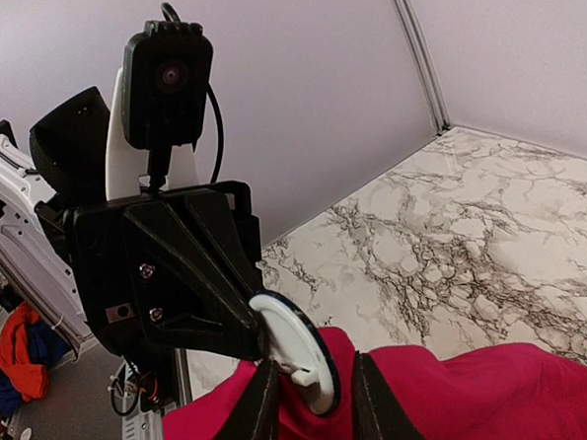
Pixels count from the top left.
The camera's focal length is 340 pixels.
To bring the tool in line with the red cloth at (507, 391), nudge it right.
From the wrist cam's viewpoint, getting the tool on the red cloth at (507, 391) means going down.
